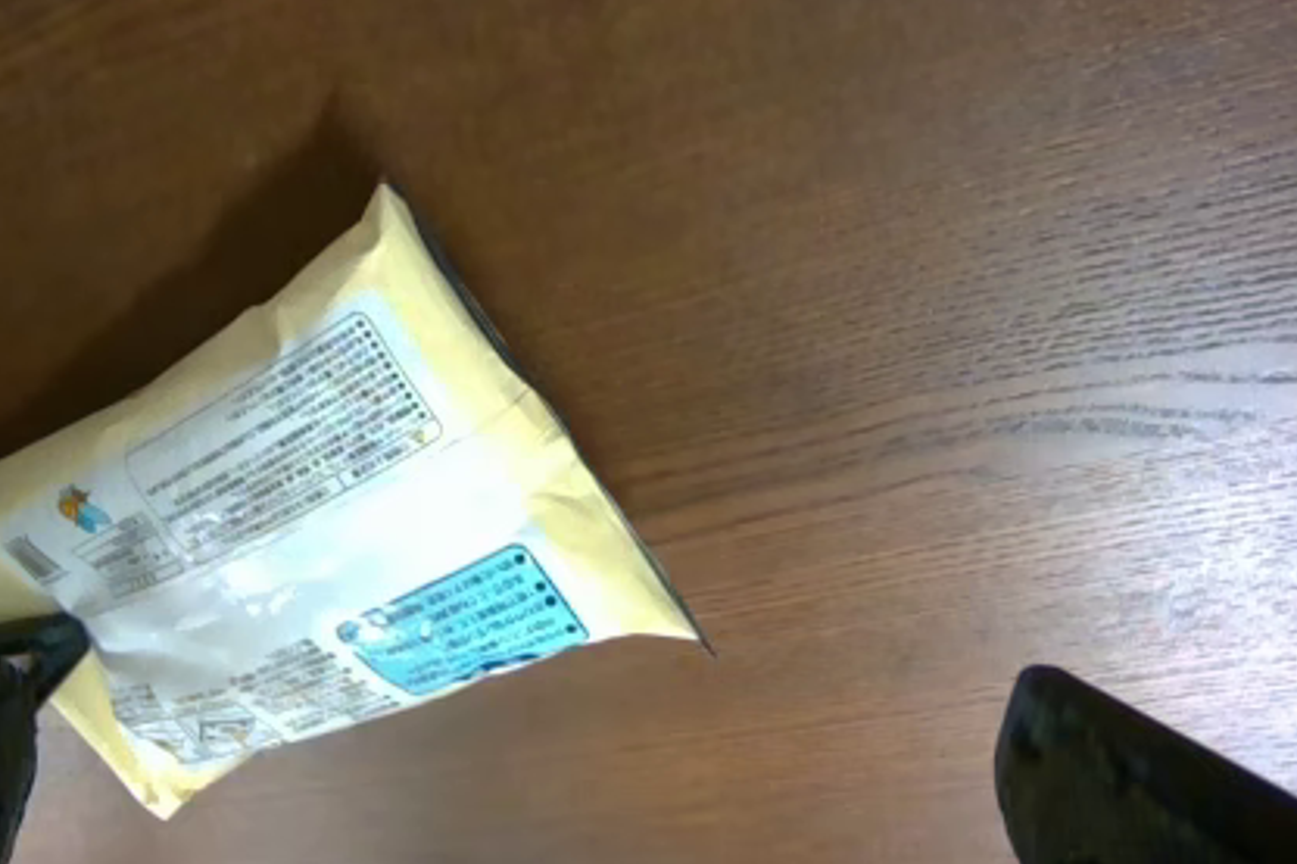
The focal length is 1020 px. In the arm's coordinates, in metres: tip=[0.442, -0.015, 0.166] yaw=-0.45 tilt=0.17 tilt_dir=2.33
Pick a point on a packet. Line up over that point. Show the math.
Packet: at (322, 531)
Where the gripper would land: (622, 238)
Error right in the picture ~ -0.078 m
Error up in the picture ~ -0.081 m
Picture right, in the arm's axes = (cos(yaw), sin(yaw)) = (cos(-0.45), sin(-0.45)) = (0.900, -0.435)
Picture up, in the arm's axes = (-sin(yaw), cos(yaw)) = (0.435, 0.900)
Move = error right * picture right + error up * picture up = -0.078 * (0.900, -0.435) + (-0.081) * (0.435, 0.900) = (-0.105, -0.039) m
New position = tip + move = (0.442, -0.015) + (-0.105, -0.039) = (0.337, -0.054) m
Length of the move = sqrt((-0.105)**2 + (-0.039)**2) = 0.112 m
Already lined up (within 0.02 m)? 0.112 >= 0.02, so no
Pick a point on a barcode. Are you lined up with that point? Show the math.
Barcode: at (32, 559)
Where the gripper would land: (622, 238)
Error right in the picture ~ -0.171 m
Error up in the picture ~ -0.103 m
Picture right, in the arm's axes = (cos(yaw), sin(yaw)) = (cos(-0.45), sin(-0.45)) = (0.900, -0.435)
Picture up, in the arm's axes = (-sin(yaw), cos(yaw)) = (0.435, 0.900)
Move = error right * picture right + error up * picture up = -0.171 * (0.900, -0.435) + (-0.103) * (0.435, 0.900) = (-0.199, -0.018) m
New position = tip + move = (0.442, -0.015) + (-0.199, -0.018) = (0.243, -0.033) m
Length of the move = sqrt((-0.199)**2 + (-0.018)**2) = 0.200 m
Lined up (within 0.02 m)? 0.200 >= 0.02, so no
